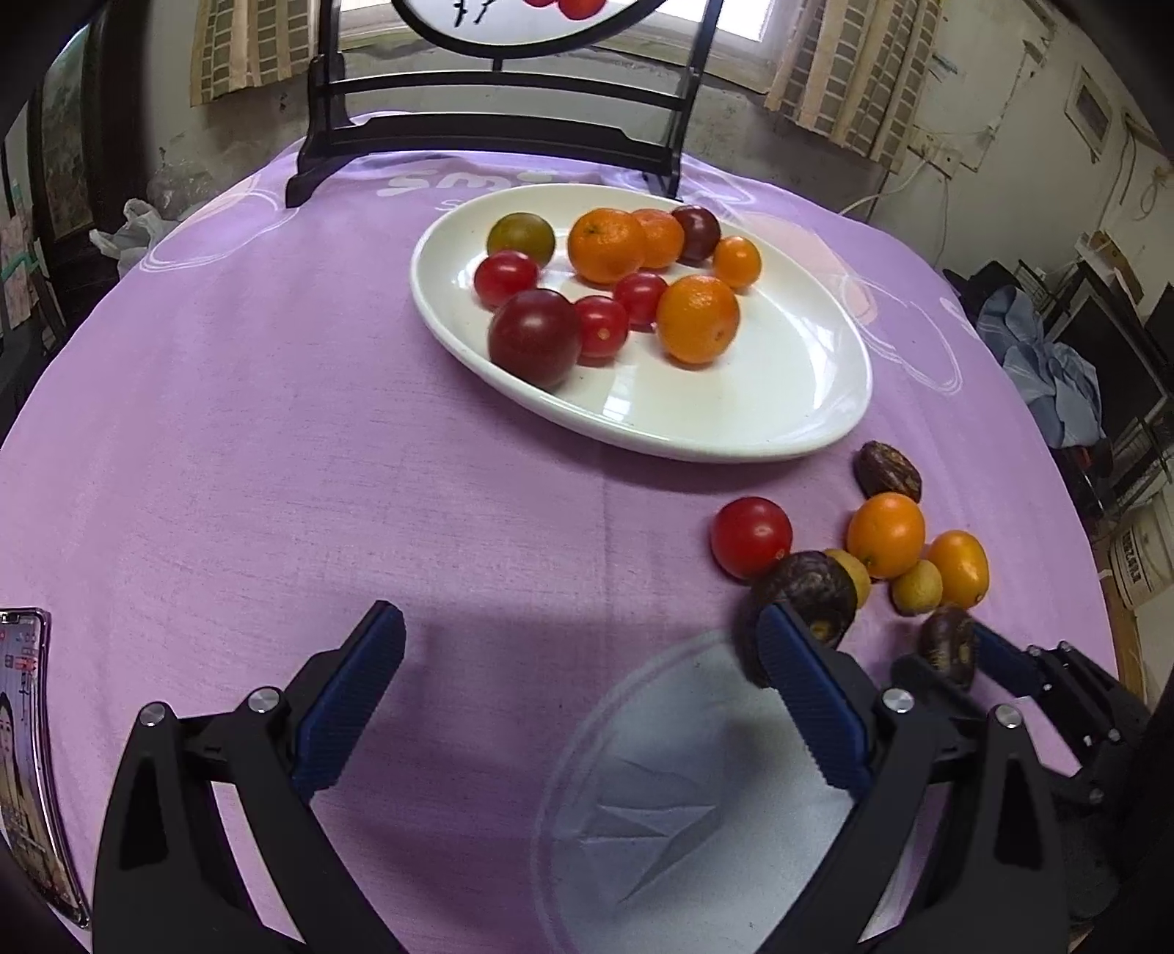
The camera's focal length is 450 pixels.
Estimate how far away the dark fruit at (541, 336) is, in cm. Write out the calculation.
Physical span ≈ 3.7 cm
Opposite edges: (497, 311), (578, 358)
Span in pixels = √((578 − 497)² + (358 − 311)²) = 94 px
Depth = focal length × physical span / span in pixels = 450 × 3.7 / 94 = 17.7 cm
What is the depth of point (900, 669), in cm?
12.6
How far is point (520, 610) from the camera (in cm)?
14.5
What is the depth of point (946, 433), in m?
0.245
